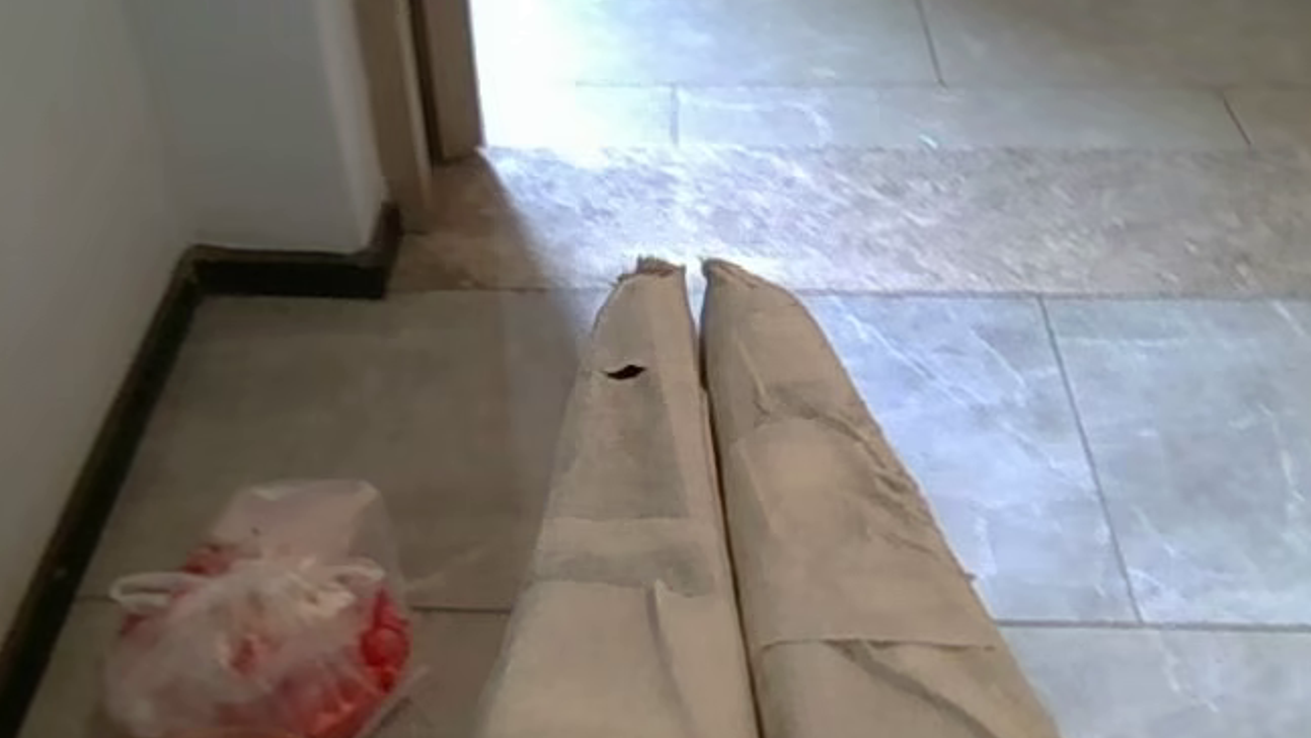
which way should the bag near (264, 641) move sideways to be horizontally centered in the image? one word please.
Right.
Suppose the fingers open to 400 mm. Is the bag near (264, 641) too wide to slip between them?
No.
